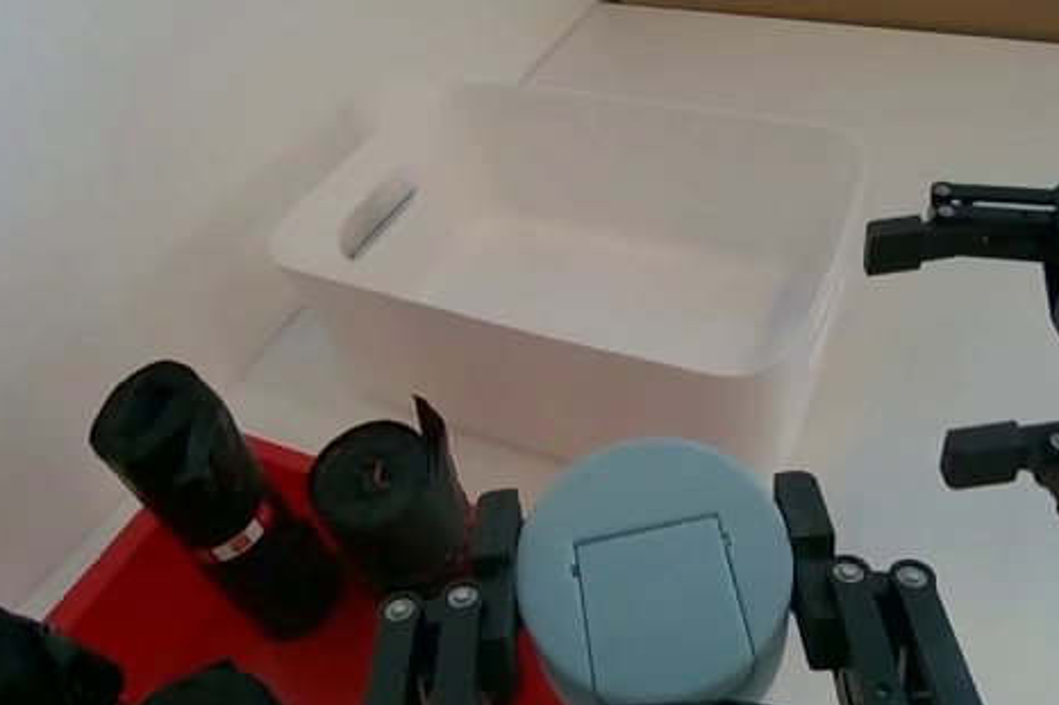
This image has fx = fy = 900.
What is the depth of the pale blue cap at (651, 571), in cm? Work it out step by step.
Physical span: about 5.1 cm
Edges: (516, 583), (792, 559)
Span in pixels = sqrt((792 - 516)^2 + (583 - 559)^2) = 277 px
Distance from the camera = focal length * physical span / span in pixels = 900 * 5.1 / 277 = 16.6 cm
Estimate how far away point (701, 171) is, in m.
0.565
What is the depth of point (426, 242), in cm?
62.3
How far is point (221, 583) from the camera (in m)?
0.389
